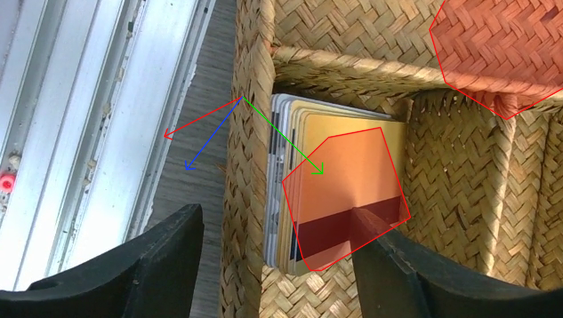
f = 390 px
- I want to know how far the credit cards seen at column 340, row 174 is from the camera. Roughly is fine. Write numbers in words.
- One hundred thirty-seven millimetres.
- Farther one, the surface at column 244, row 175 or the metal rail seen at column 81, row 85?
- The metal rail seen at column 81, row 85.
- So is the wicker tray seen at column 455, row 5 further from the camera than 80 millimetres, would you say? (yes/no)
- Yes.
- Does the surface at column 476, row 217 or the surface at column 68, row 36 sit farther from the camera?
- The surface at column 68, row 36.
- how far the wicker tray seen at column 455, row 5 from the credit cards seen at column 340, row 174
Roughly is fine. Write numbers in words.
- One hundred four millimetres.
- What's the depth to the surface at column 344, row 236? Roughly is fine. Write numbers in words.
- One hundred forty-four millimetres.
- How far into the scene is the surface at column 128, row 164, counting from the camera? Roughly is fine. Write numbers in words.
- One hundred seventy-two millimetres.
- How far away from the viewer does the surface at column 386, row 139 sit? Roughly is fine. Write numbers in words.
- One hundred fifty-nine millimetres.
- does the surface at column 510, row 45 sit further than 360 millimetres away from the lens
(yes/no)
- No.
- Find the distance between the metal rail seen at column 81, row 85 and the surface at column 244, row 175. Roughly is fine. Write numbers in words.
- Ninety-eight millimetres.
